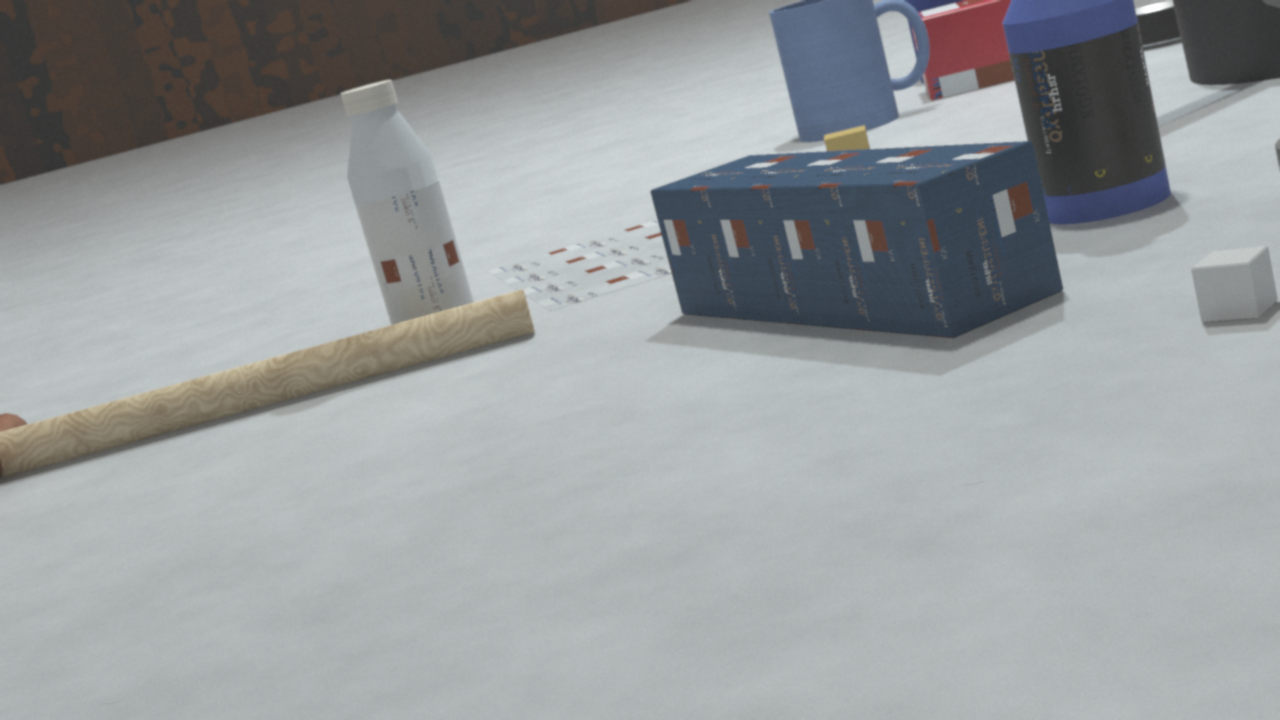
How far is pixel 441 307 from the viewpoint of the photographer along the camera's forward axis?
105.2 centimetres

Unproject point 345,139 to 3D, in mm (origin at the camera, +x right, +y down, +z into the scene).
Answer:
(-466, -349, 2894)

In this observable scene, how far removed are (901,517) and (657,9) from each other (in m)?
3.888

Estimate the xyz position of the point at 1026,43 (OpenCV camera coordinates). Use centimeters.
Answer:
(19.5, -16.0, 92.3)

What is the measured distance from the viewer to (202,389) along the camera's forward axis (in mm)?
1009

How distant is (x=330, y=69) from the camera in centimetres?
439.0

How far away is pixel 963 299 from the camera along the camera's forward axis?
0.784 m

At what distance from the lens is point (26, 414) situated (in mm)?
1203

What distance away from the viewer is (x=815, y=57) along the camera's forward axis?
145.3 centimetres

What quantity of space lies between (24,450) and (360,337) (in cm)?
19.4

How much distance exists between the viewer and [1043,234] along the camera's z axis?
805 millimetres

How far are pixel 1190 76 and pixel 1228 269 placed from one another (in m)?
0.627

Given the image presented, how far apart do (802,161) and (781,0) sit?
2.614 m

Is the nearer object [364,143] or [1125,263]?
[1125,263]

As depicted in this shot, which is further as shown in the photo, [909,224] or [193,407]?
[193,407]

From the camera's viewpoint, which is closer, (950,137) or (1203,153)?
(1203,153)

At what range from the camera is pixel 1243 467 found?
0.554 m

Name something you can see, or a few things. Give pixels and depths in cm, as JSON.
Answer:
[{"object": "cube", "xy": [1234, 284], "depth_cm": 69.7}, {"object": "bottle", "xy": [402, 209], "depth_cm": 103.7}]
